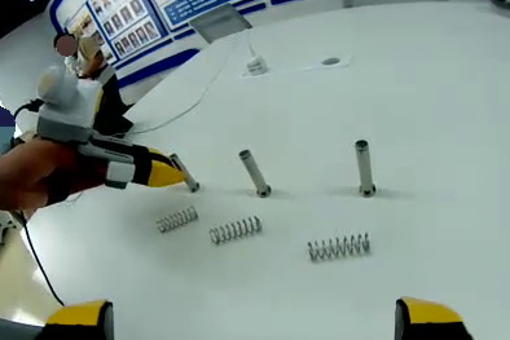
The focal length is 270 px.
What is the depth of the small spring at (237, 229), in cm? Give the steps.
Real size ≈ 5.3 cm
Opposite edges: (212, 237), (260, 222)
Apparent size = √((260 - 212)² + (237 - 222)²) = 50 px
Depth = focal length · real size / apparent size = 270 · 5.3 / 50 = 28.6 cm
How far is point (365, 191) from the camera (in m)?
0.25
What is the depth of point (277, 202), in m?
0.28
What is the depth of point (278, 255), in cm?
23.7
